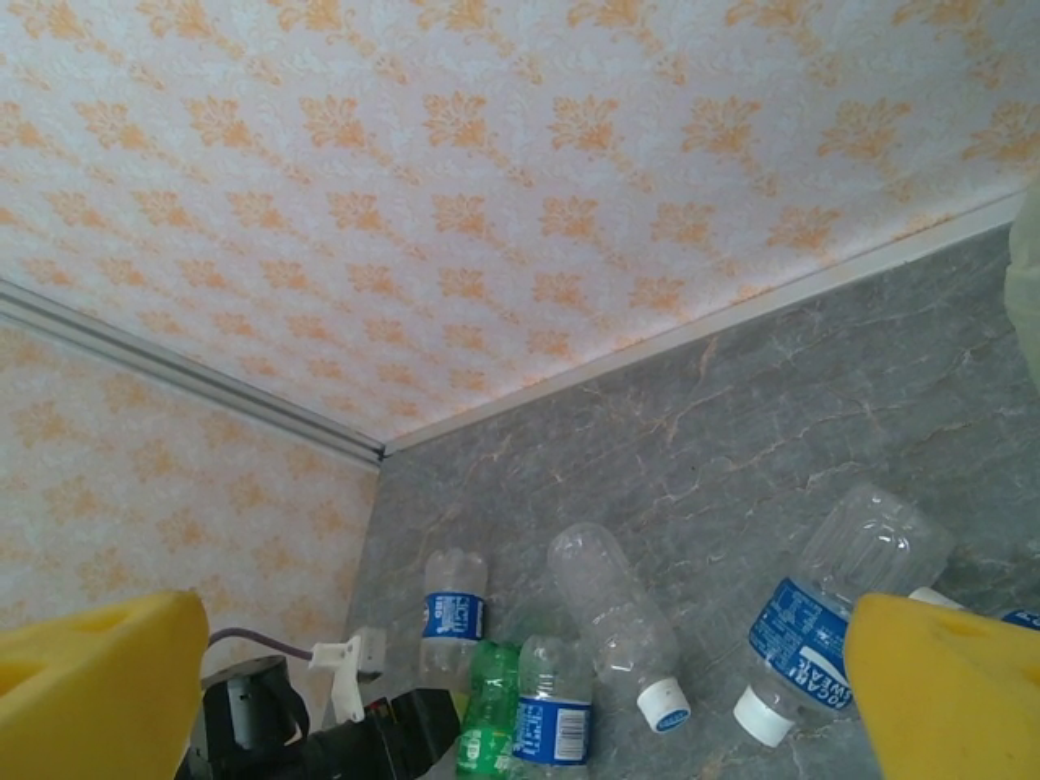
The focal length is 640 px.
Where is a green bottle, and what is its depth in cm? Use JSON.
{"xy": [485, 743], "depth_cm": 49.7}
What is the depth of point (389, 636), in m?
0.749
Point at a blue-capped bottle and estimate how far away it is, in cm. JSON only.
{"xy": [875, 545], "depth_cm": 35.0}
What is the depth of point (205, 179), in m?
0.547
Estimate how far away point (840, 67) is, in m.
0.393
